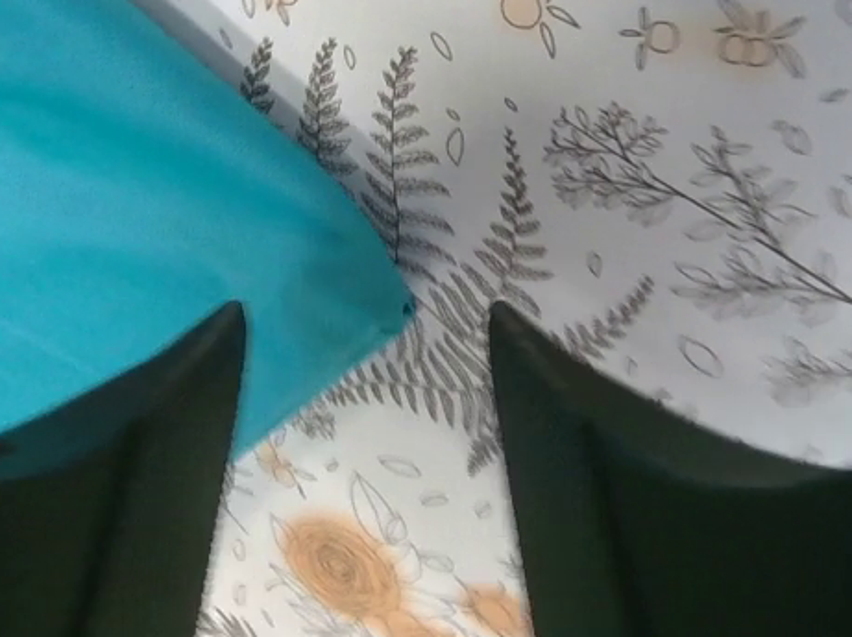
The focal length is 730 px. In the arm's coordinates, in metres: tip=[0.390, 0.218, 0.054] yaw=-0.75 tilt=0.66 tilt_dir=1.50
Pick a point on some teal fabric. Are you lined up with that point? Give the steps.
Teal fabric: at (28, 191)
Going straight down, the gripper lands at: (404, 277)
Offset right in the picture ≈ -0.112 m
Offset up in the picture ≈ 0.006 m
Picture right, in the arm's axes = (cos(yaw), sin(yaw)) = (cos(-0.75), sin(-0.75)) = (0.732, -0.682)
Picture up, in the arm's axes = (-sin(yaw), cos(yaw)) = (0.682, 0.732)
Move = offset right * picture right + offset up * picture up = -0.112 * (0.732, -0.682) + 0.006 * (0.682, 0.732) = (-0.078, 0.081) m
Goal = tip + move = (0.390, 0.218) + (-0.078, 0.081) = (0.312, 0.299) m
Length of the move = sqrt((-0.078)^2 + 0.081^2) = 0.112 m
Lined up (within 0.02 m)? 0.112 >= 0.02, so no
